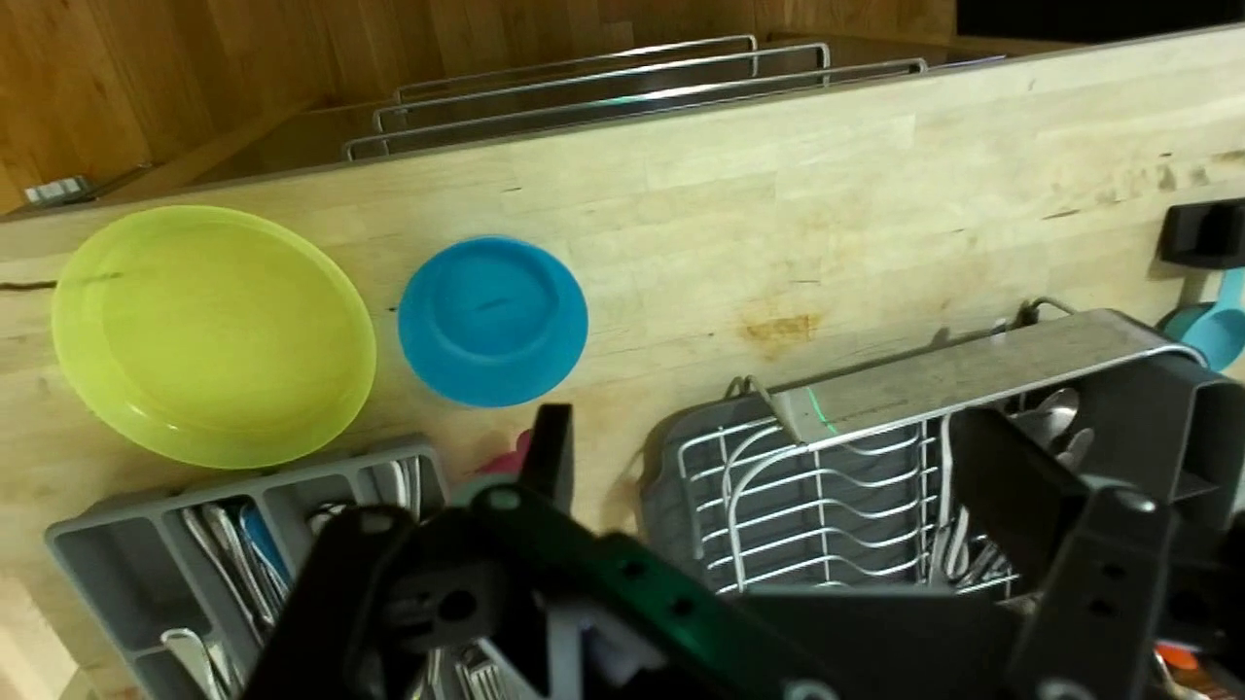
The blue bowl at (494, 307) width?
Options: 12.0cm | 17.1cm
-> 12.0cm
How far from the camera would you say the blue bowl at (494, 307) is?
Options: 28.0cm | 49.9cm
-> 49.9cm
